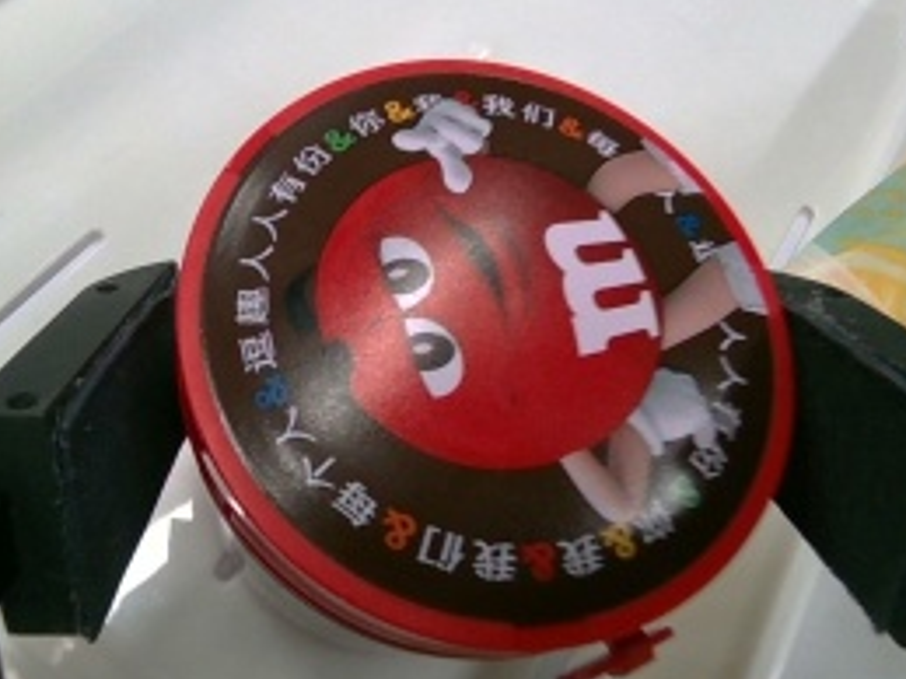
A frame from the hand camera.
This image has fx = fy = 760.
Q1. Quick check: width of the round red candy tin at (x=484, y=355)?
A1. Somewhere near 6.1 cm.

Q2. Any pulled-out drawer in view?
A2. no

